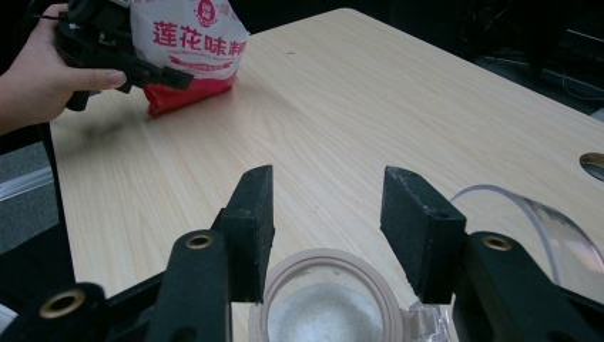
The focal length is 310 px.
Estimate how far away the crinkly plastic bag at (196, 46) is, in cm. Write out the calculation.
Actual size ≈ 12.7 cm
Opposite edges: (144, 58), (248, 35)
Size in the image = √((248 − 144)² + (58 − 35)²) = 107 px
Distance from the camera = focal length × actual size / size in the image = 310 × 12.7 / 107 = 36.8 cm
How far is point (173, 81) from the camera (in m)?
0.38
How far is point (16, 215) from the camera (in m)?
1.10
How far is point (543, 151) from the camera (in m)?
0.36
